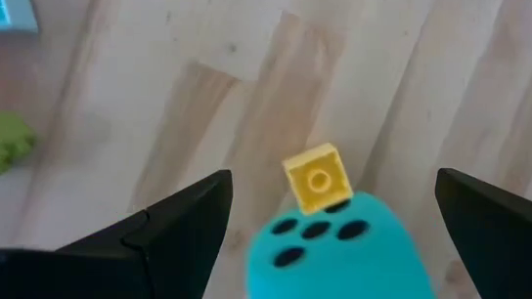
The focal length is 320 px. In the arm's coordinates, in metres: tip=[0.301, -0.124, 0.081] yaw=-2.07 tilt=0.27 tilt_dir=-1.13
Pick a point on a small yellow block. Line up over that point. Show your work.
Small yellow block: pixel (317, 179)
Going straight down, the gripper lands at: (300, 137)
Error right in the image: about 0.007 m
Error up in the image: about -0.022 m
Image right, in the arm's axes = (cos(yaw), sin(yaw)) = (cos(-2.07), sin(-2.07)) = (-0.479, -0.878)
Image up, in the arm's axes = (-sin(yaw), cos(yaw)) = (0.878, -0.479)
Move = error right * image right + error up * image up = 0.007 * (-0.479, -0.878) + (-0.022) * (0.878, -0.479) = (-0.023, 0.004) m
New position = tip + move = (0.301, -0.124) + (-0.023, 0.004) = (0.278, -0.120) m
Distance to move = sqrt((-0.023)^2 + 0.004^2) = 0.023 m
Lined up to begin with (within 0.02 m)? 0.023 >= 0.02, so no
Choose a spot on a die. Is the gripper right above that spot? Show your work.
Die: pixel (329, 255)
Going straight down, the gripper lands at: (300, 137)
Error right in the image: about 0.005 m
Error up in the image: about -0.045 m
Image right, in the arm's axes = (cos(yaw), sin(yaw)) = (cos(-2.07), sin(-2.07)) = (-0.479, -0.878)
Image up, in the arm's axes = (-sin(yaw), cos(yaw)) = (0.878, -0.479)
Move = error right * image right + error up * image up = 0.005 * (-0.479, -0.878) + (-0.045) * (0.878, -0.479) = (-0.042, 0.017) m
New position = tip + move = (0.301, -0.124) + (-0.042, 0.017) = (0.259, -0.107) m
Distance to move = sqrt((-0.042)^2 + 0.017^2) = 0.045 m
Lined up (within 0.02 m)? 0.045 >= 0.02, so no
